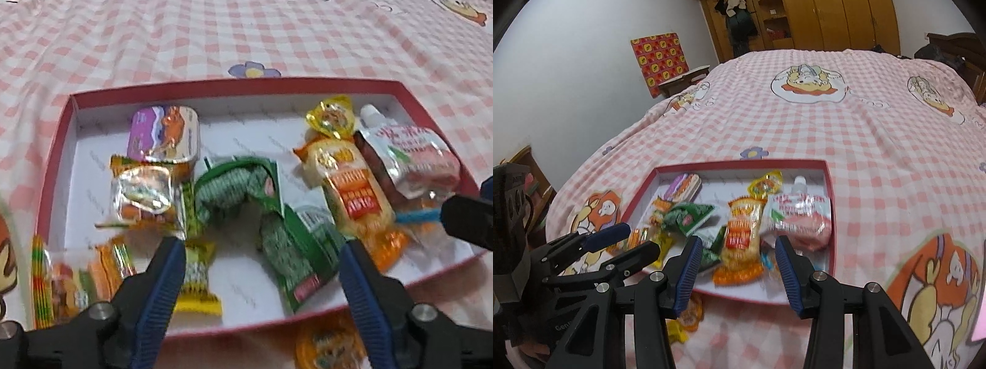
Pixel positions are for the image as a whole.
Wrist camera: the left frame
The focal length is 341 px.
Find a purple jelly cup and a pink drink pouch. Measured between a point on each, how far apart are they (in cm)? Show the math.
Purple jelly cup: at (163, 134), depth ≈ 22.2 cm
Pink drink pouch: at (413, 156), depth ≈ 22.1 cm
Gap across the image ≈ 17.3 cm
Depth gap = 22.2 - 22.1 = 0.1 cm
Distance = √(gap across the image² + depth gap²) = √(17.3² + 0.1²) = 17.3 cm
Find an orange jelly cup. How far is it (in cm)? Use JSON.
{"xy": [330, 355], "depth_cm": 14.7}
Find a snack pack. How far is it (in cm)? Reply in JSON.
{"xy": [74, 277], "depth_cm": 14.1}
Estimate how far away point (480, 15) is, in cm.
77.1
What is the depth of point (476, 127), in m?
0.31
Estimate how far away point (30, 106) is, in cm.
22.0
